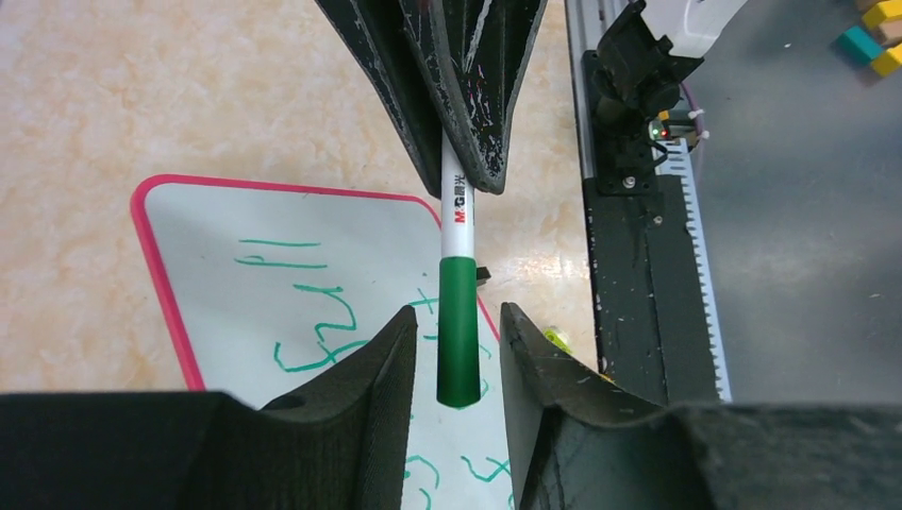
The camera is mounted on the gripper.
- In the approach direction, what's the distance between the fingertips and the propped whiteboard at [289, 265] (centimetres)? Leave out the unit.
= 10.7
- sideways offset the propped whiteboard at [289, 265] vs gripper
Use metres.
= 0.110 to the left
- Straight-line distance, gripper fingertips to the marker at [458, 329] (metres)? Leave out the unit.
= 0.018
